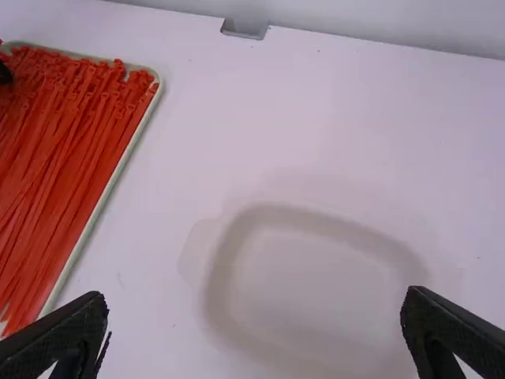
### Is the gripper lined up with the shallow white dish at pixel <237, 229> to within 40 mm? True or false?
false

